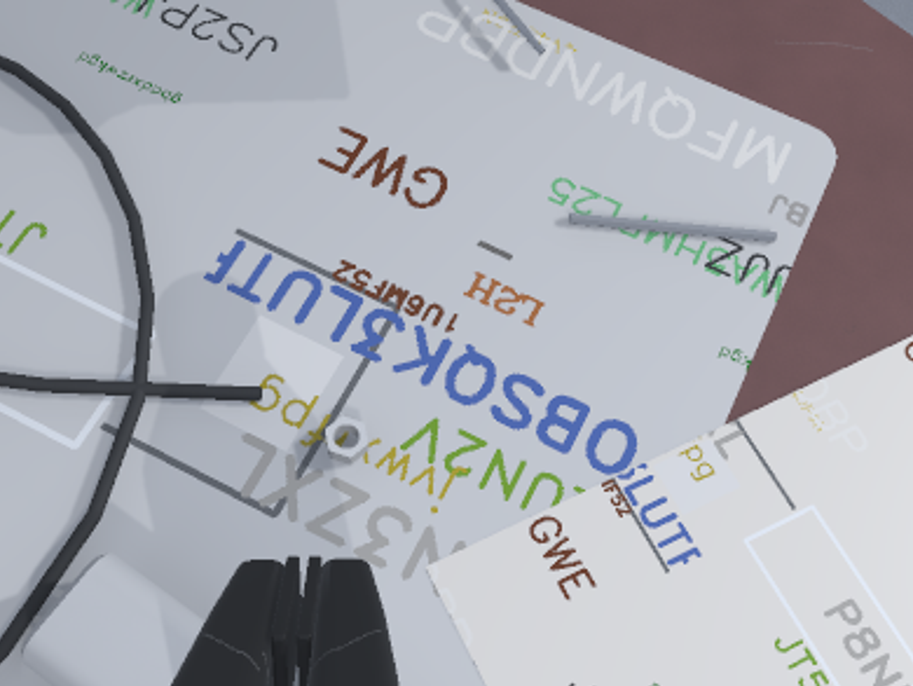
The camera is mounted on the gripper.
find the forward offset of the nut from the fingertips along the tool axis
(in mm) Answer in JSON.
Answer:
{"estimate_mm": 218}
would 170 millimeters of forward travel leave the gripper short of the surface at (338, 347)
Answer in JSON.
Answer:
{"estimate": true}
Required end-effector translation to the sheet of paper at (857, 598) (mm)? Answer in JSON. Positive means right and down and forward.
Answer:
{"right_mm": 156, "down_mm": 105, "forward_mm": 189}
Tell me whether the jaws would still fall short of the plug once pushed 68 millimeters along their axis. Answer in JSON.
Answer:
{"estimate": true}
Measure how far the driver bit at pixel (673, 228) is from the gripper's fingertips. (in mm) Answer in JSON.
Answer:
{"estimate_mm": 296}
